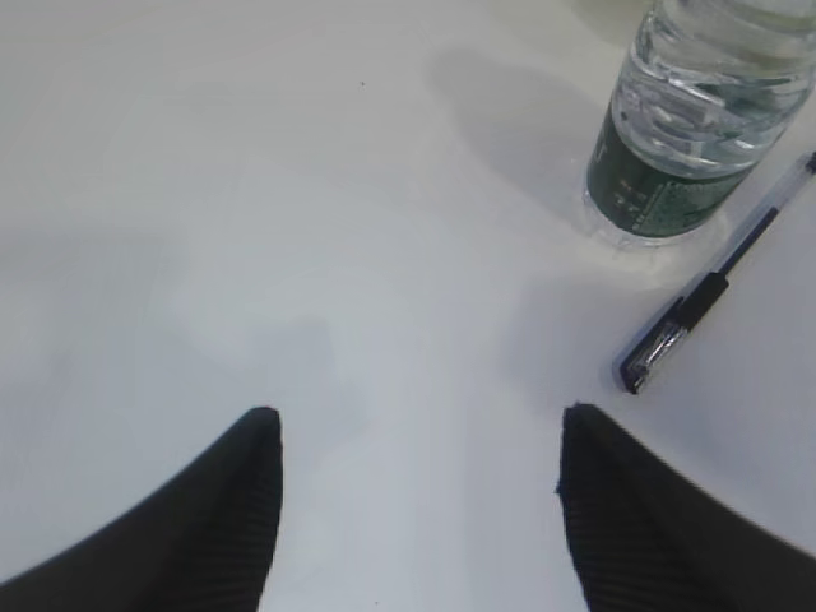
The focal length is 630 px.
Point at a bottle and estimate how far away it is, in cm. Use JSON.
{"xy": [715, 79], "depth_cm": 18.8}
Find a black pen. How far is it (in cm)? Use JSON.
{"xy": [686, 311], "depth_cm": 28.7}
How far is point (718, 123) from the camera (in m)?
0.20
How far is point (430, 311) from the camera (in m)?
0.31
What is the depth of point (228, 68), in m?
0.36
